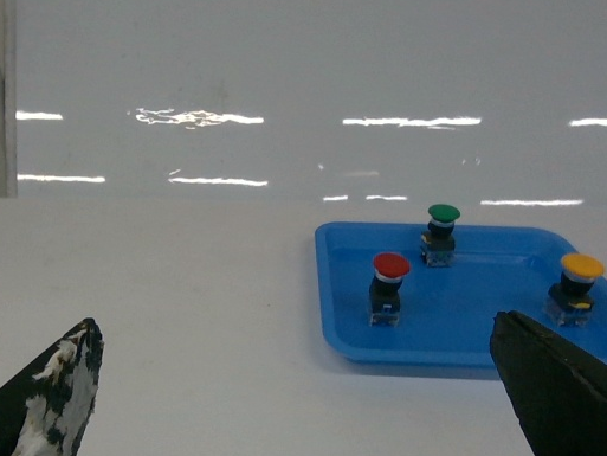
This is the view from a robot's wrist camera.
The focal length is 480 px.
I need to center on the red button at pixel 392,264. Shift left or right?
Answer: right
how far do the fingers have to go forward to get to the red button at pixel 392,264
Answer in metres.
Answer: 0.324
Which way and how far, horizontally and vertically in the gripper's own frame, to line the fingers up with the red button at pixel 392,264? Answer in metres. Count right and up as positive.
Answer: (0.130, -0.213)
